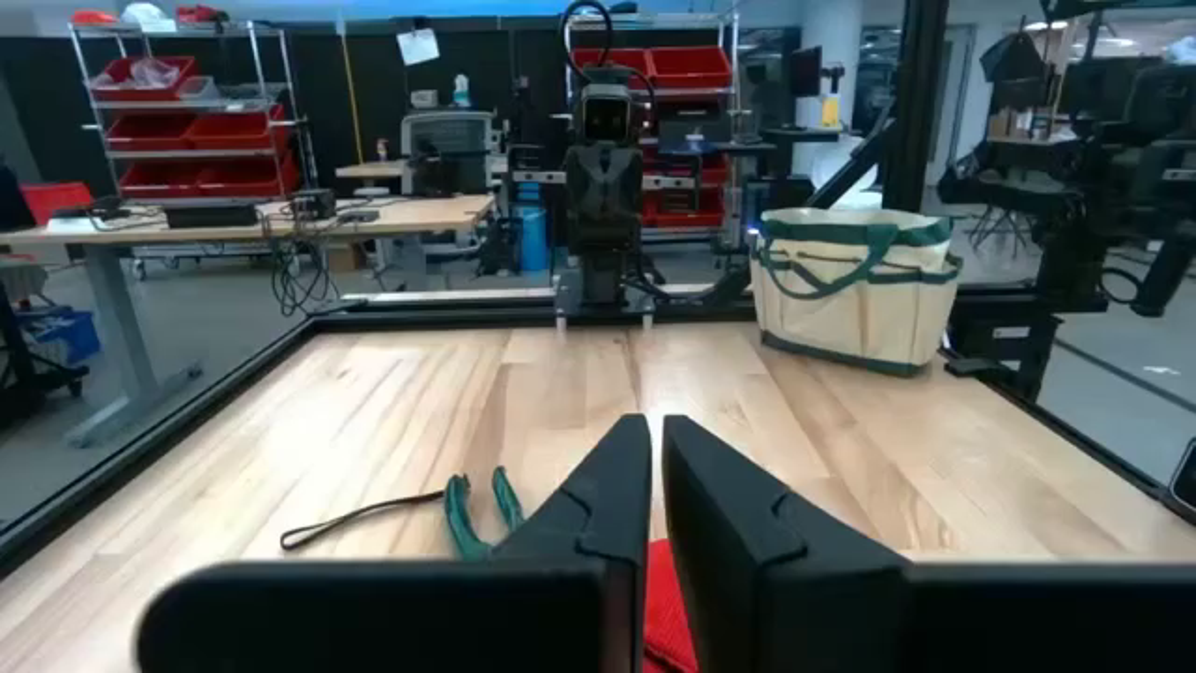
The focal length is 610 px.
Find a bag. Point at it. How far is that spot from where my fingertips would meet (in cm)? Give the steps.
Where the fingertips would meet: at (659, 448), depth ≈ 11.0 cm
Bag: at (853, 268), depth ≈ 56.9 cm
Forward = object depth - fingertip depth = 56.9 - 11.0 = 45.9 cm
Right of the fingertips ≈ 22.6 cm
Down from the fingertips ≈ -8.9 cm
Total distance = √(forward² + right² + down²) = √(45.9² + 22.6² + (-8.9)²) = 51.9 cm
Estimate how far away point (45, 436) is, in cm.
230.0
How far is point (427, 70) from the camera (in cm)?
468.1
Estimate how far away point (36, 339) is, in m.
2.65
